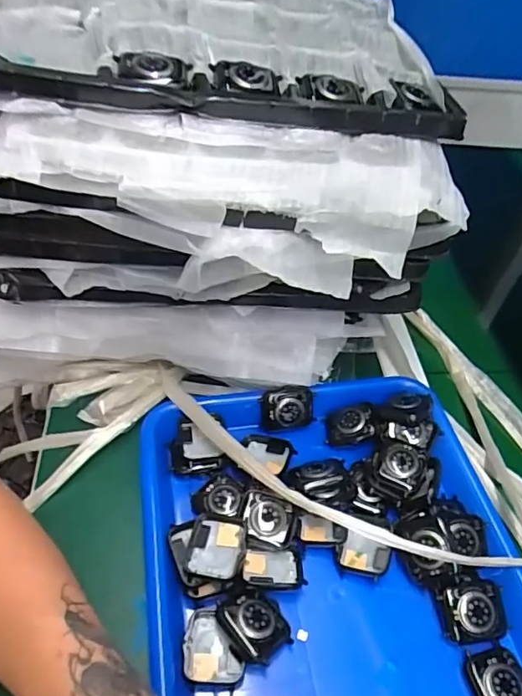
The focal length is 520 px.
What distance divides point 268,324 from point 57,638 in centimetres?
24.0

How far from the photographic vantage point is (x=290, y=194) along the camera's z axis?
0.33m

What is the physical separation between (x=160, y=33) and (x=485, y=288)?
32.84 inches

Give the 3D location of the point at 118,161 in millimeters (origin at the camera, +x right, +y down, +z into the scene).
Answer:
(-85, -111, 323)

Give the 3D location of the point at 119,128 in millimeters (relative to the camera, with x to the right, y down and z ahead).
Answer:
(-85, -132, 327)

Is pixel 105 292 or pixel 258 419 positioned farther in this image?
pixel 258 419

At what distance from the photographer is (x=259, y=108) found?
0.35 metres

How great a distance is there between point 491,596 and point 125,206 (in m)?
0.35

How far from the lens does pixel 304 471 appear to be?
0.39m

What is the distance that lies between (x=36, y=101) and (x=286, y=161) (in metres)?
0.15

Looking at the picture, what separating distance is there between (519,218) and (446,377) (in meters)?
0.57

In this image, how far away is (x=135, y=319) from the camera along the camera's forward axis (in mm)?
400

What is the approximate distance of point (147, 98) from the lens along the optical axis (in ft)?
1.08

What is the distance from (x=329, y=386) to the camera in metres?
0.45

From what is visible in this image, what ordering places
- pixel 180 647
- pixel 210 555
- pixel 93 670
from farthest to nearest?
pixel 210 555, pixel 180 647, pixel 93 670

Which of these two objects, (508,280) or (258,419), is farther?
(508,280)

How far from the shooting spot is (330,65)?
37.8cm

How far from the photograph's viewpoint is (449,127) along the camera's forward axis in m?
0.36

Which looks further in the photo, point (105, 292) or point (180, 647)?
point (105, 292)

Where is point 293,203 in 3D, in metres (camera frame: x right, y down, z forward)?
(0.020, -0.087, 0.321)

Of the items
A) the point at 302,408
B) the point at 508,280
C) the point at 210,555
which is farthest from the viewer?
the point at 508,280

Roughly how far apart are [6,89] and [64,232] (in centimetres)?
8.5

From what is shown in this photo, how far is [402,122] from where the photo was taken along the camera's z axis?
1.165 ft
